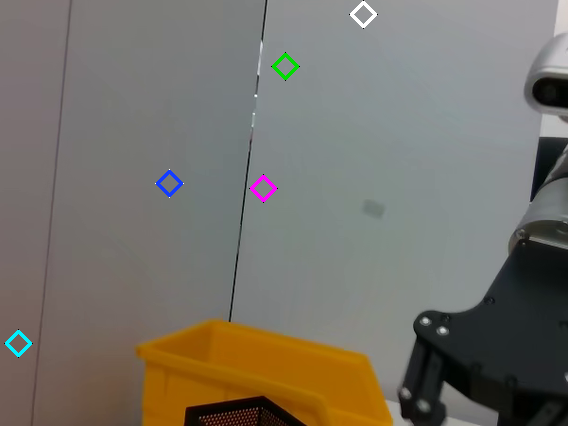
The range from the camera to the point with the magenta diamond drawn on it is 863 millimeters.
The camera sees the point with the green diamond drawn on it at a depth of 847 millimeters.
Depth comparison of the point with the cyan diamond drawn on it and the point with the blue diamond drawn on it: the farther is the point with the blue diamond drawn on it.
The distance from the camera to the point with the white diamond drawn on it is 814 millimeters.
